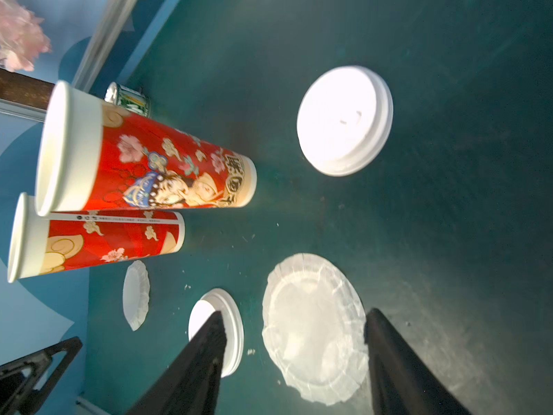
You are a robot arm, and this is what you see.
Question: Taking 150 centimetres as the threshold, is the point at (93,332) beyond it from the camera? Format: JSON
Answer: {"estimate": false}

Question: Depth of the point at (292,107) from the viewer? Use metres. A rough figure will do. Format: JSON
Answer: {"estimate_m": 0.25}

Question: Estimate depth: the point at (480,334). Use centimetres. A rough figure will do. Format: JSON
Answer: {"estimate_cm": 14}

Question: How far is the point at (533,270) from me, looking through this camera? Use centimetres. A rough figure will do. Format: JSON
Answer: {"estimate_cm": 13}

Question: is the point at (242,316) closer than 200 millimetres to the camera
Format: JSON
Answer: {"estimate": false}

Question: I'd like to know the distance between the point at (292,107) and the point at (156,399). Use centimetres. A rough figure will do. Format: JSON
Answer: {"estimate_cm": 25}

